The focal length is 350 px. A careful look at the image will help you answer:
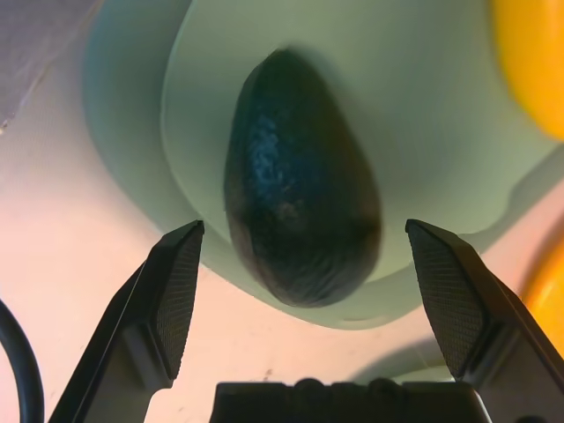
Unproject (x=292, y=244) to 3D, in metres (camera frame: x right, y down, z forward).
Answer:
(0.005, 0.011, 0.118)

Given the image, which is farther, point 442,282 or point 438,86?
point 438,86

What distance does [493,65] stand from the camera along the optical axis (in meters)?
0.16

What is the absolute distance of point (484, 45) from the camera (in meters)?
0.15

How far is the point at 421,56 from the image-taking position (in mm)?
151

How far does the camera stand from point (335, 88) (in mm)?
151

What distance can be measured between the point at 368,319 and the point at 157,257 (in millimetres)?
154

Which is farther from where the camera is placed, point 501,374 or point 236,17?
point 236,17

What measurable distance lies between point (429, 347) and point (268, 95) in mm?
207

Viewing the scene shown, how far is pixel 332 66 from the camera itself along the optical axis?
147mm

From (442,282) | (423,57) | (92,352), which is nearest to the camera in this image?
(92,352)

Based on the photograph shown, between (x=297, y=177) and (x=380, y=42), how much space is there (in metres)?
0.08

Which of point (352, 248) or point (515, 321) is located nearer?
point (515, 321)

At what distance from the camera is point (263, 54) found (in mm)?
139

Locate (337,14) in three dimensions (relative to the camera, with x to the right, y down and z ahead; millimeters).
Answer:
(24, -79, 139)

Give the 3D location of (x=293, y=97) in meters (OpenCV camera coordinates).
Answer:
(0.005, -0.040, 0.121)

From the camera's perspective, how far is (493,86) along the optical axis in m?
0.16

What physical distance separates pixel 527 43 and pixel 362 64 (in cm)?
7.0

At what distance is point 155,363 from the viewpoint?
8.5 cm

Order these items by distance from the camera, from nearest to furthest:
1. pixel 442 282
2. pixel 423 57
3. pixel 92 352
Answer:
pixel 92 352 → pixel 442 282 → pixel 423 57

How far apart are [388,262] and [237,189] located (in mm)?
109

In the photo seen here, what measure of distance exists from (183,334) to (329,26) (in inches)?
5.01

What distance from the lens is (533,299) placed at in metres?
0.21
